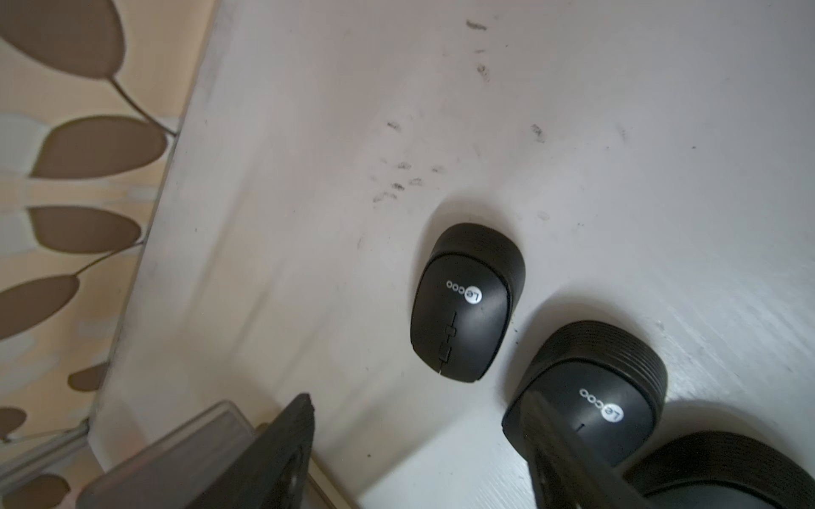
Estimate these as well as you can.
How far must you still advance to be level with the mouse at <467, 304> in meters? Number only.
0.070
I'm aiming for the mouse at <467, 304>: left or right from here?
right
